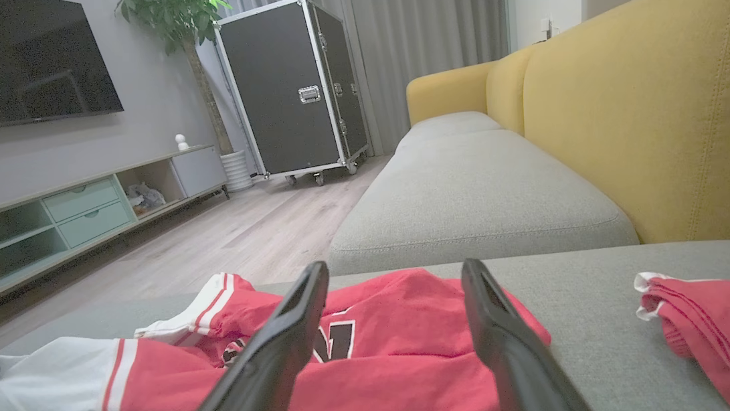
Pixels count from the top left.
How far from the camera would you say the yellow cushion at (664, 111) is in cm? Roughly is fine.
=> The z-distance from the camera to the yellow cushion at (664, 111) is 46 centimetres.
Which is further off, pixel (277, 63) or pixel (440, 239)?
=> Comparing how far pixel (277, 63) and pixel (440, 239) are from the camera, the farther is pixel (277, 63).
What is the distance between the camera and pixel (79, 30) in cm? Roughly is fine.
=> Pixel (79, 30) is at a depth of 235 centimetres.
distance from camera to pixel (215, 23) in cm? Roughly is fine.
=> The camera sees pixel (215, 23) at a depth of 258 centimetres.
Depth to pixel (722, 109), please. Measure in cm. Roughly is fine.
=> Pixel (722, 109) appears at a camera distance of 38 centimetres.
